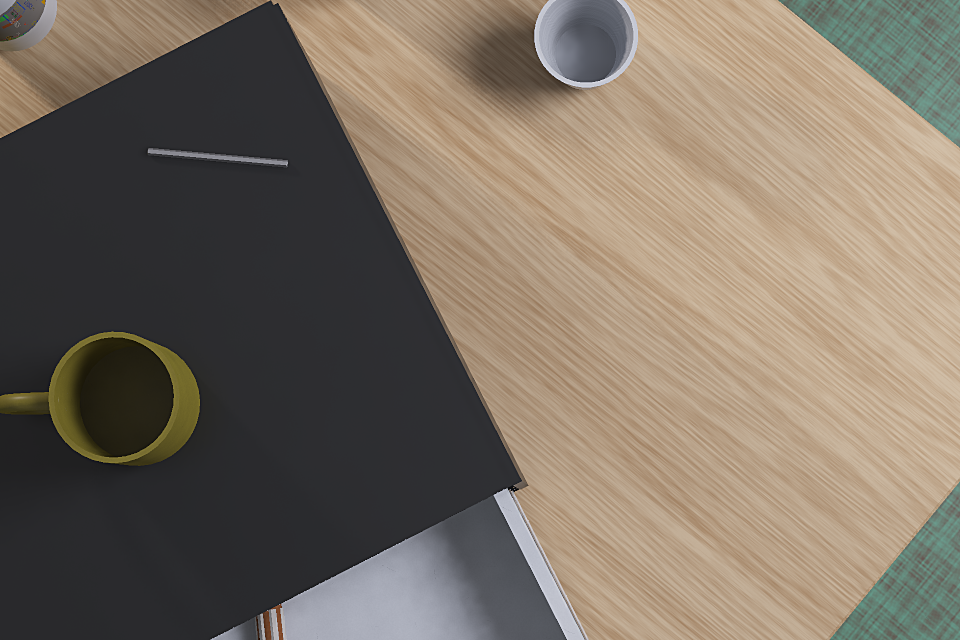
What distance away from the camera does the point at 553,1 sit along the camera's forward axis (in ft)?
5.957

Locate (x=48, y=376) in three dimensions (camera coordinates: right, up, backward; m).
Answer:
(-0.248, -0.032, -1.632)

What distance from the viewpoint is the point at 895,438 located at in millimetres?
1866

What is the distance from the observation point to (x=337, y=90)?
6.213 ft

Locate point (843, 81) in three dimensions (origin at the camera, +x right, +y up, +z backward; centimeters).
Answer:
(24.1, 15.8, -188.4)

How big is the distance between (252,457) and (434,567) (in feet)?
0.470

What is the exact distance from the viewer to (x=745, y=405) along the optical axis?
1.871m

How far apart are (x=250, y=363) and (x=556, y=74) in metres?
0.315

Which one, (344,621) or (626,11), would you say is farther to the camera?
(626,11)

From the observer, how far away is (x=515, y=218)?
188.4 centimetres

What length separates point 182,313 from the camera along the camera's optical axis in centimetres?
163.2

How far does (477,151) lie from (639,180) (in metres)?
0.109

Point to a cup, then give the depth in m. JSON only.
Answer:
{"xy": [586, 40], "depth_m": 1.887}

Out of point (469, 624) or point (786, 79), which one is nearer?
point (469, 624)

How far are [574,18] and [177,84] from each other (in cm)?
33.6

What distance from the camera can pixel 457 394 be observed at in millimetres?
1624

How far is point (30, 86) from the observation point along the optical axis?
1.900 metres
